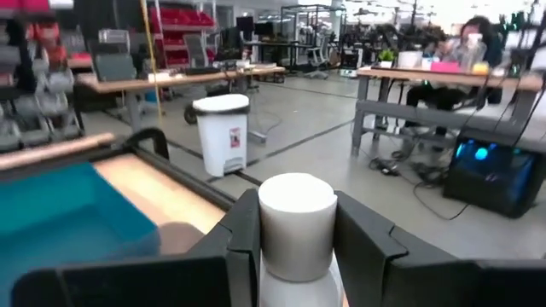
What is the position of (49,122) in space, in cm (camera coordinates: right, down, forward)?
(-146.8, -21.3, 178.0)

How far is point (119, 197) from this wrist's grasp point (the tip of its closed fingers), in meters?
0.324

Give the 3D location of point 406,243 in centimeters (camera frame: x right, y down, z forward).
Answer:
(3.2, 2.1, 6.6)

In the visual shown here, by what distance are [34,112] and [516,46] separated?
334.0 cm

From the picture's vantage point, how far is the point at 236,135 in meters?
2.250

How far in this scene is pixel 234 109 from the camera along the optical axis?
83.65 inches

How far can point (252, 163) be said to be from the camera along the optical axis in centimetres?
254.6

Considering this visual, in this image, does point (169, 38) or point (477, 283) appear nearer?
point (477, 283)

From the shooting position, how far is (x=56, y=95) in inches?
69.11

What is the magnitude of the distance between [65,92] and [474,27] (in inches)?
119.47

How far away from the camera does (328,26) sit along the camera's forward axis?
5.657 metres

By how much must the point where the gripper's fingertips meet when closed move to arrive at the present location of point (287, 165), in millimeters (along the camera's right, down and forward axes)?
(106, 79, 2411)

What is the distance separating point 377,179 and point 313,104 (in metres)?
2.531

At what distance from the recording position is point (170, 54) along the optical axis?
4530 millimetres

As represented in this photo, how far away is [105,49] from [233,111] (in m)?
1.007

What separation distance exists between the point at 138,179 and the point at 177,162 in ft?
6.708

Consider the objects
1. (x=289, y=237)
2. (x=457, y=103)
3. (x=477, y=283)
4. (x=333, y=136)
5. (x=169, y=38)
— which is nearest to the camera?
(x=477, y=283)

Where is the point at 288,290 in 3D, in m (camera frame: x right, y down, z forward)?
(0.005, 0.045, 0.091)

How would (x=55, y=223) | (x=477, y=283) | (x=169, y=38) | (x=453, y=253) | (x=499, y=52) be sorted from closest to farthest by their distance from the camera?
(x=477, y=283)
(x=55, y=223)
(x=453, y=253)
(x=499, y=52)
(x=169, y=38)

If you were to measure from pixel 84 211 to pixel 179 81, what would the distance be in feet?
6.452

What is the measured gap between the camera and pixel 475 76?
1.871 m

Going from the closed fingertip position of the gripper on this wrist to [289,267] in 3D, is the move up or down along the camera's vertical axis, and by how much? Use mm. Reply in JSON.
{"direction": "down", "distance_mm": 18}

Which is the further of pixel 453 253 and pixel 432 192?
pixel 432 192

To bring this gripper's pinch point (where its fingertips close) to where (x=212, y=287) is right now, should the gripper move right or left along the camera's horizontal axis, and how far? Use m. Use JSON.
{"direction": "left", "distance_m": 0.020}

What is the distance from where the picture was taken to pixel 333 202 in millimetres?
89

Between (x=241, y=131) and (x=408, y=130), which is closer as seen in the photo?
(x=241, y=131)

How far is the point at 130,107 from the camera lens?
2.340m
